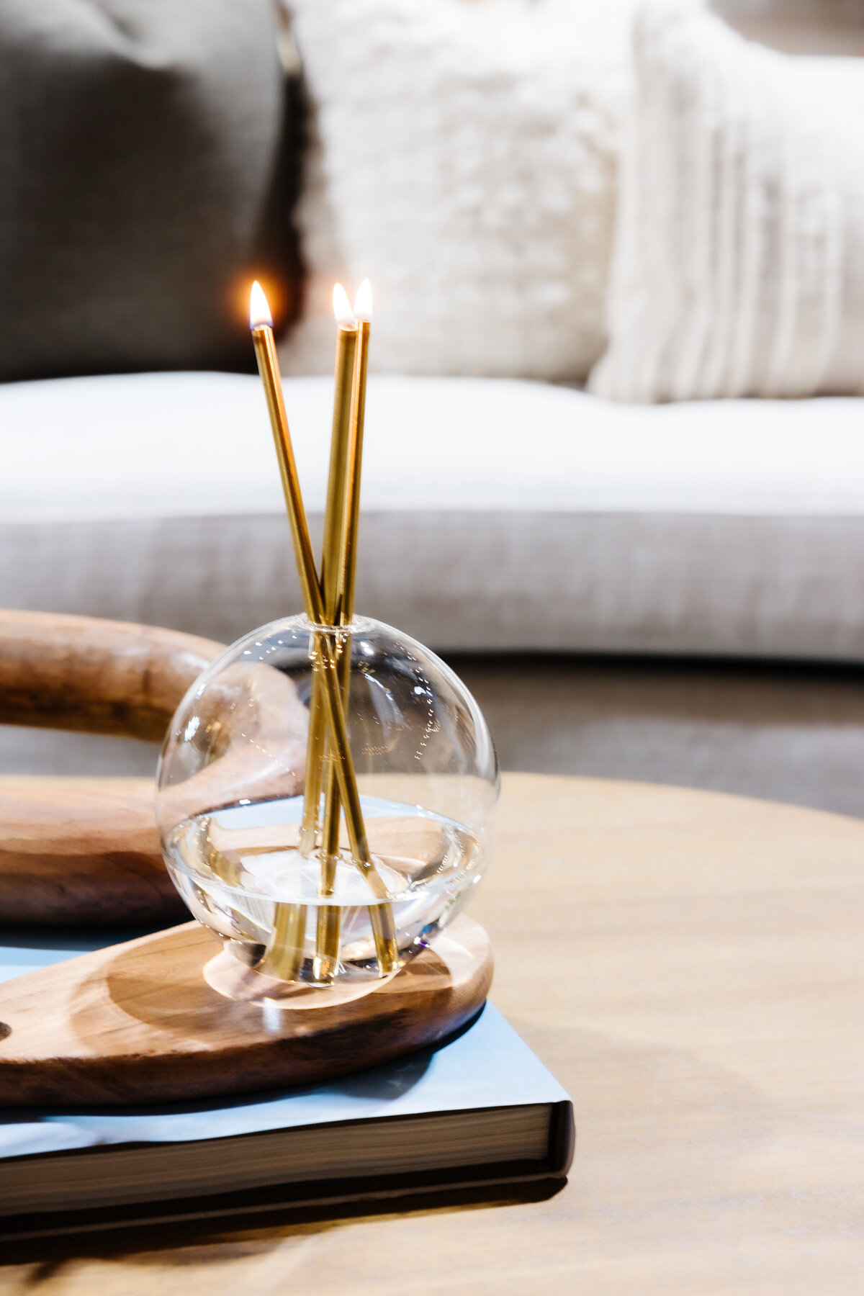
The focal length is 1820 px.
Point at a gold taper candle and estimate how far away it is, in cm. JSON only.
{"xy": [346, 615], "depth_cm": 55.6}
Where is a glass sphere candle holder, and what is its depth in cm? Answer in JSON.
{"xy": [276, 803], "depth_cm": 56.9}
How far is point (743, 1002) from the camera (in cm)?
64.0
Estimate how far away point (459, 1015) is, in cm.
57.2
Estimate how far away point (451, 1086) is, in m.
0.540
